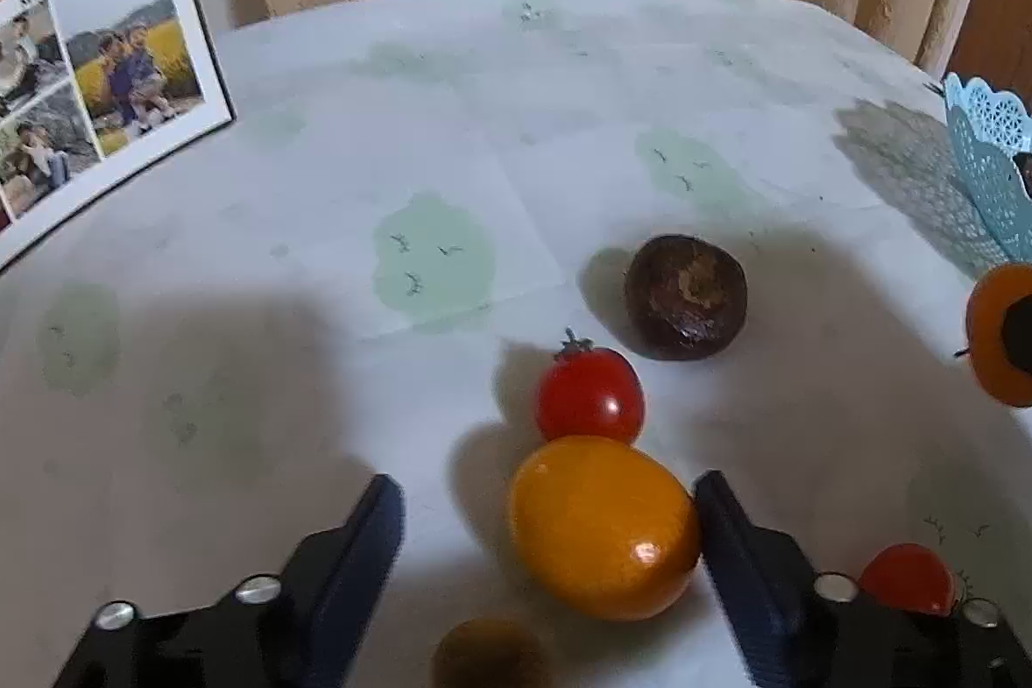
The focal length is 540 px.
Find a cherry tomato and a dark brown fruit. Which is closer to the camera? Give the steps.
Cherry tomato: pixel (587, 395), depth ≈ 13.0 cm
Dark brown fruit: pixel (683, 296), depth ≈ 15.5 cm
Depths: 13.0 < 15.5
Answer: cherry tomato
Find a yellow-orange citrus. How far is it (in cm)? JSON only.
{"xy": [604, 527], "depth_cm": 10.1}
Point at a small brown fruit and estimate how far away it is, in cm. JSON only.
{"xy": [492, 680], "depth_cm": 8.8}
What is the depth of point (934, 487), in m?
0.136
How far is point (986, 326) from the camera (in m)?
0.104
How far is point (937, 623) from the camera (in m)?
0.063
